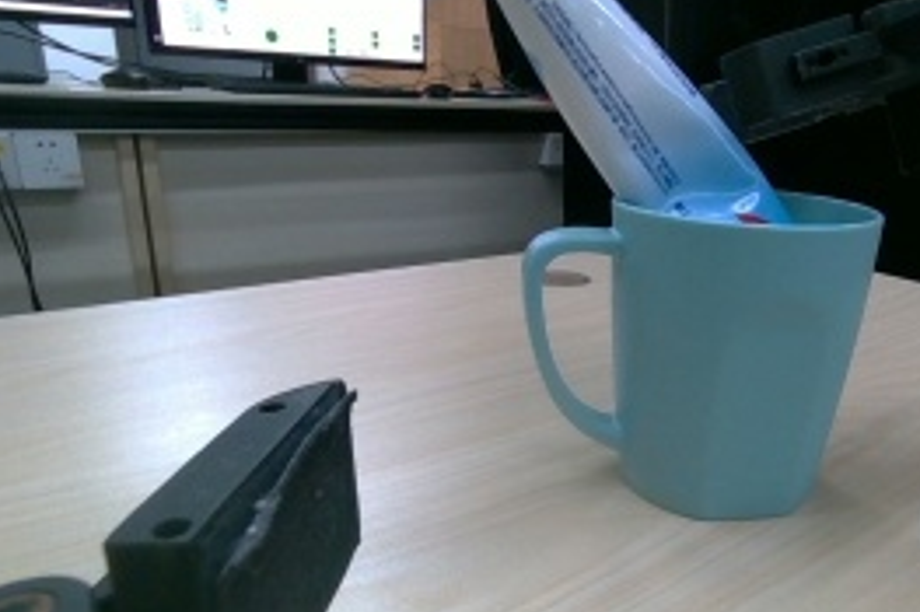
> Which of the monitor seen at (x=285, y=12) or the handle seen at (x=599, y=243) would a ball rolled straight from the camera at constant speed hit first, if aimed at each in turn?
The handle
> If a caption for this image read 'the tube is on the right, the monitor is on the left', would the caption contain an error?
No
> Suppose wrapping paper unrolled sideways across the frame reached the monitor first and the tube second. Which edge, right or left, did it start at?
Left
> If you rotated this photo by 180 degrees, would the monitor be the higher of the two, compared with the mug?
No
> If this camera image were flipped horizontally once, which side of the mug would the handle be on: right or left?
Right
